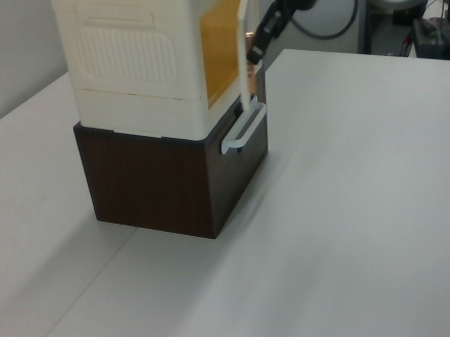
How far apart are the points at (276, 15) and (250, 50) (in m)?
0.095
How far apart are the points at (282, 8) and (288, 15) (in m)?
0.029
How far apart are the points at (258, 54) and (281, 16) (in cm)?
9.0
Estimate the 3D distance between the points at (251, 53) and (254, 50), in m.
0.008
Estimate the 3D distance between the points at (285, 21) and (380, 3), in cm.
19.6
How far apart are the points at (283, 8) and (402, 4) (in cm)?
19.9
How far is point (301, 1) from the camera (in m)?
0.895
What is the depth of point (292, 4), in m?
0.899
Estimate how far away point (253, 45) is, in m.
0.992
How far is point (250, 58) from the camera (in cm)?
100.4
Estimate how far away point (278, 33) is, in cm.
95.5
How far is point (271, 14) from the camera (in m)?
0.916
